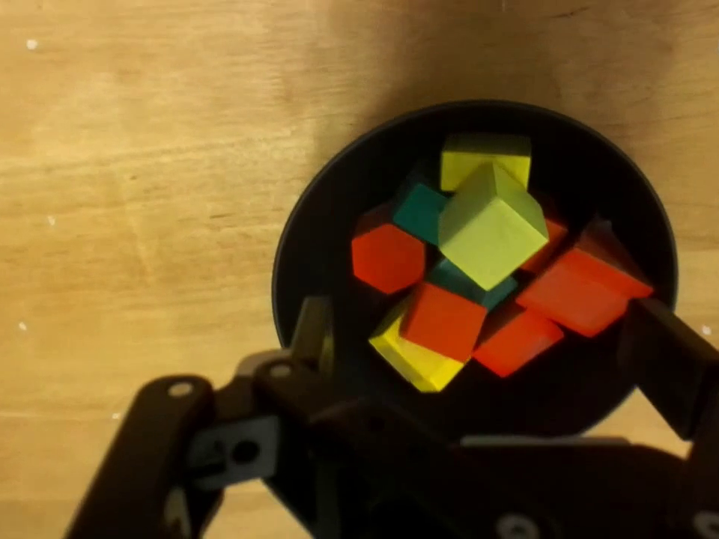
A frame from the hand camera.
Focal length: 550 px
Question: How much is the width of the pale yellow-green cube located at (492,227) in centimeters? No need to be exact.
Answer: 4 cm

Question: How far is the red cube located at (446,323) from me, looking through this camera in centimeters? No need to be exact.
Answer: 25 cm

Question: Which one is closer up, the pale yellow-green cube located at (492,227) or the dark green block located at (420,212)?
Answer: The pale yellow-green cube

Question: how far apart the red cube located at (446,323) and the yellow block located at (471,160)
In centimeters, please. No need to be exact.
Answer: 7 cm

